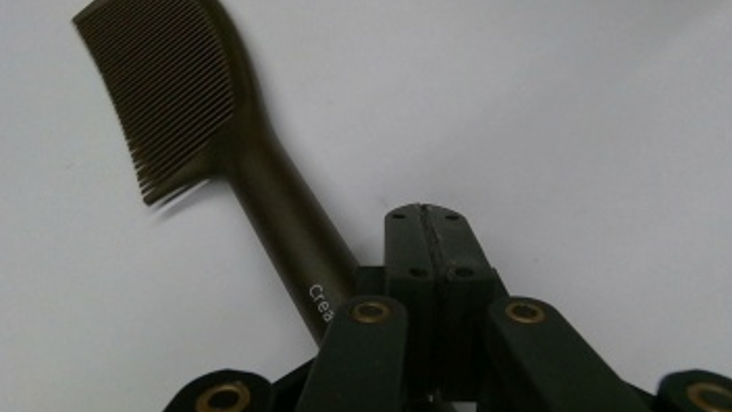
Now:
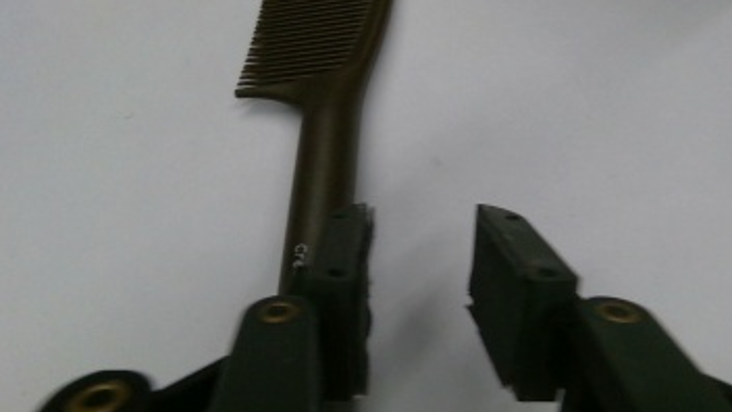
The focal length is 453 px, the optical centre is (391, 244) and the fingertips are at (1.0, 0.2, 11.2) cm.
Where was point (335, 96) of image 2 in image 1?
[249, 137]
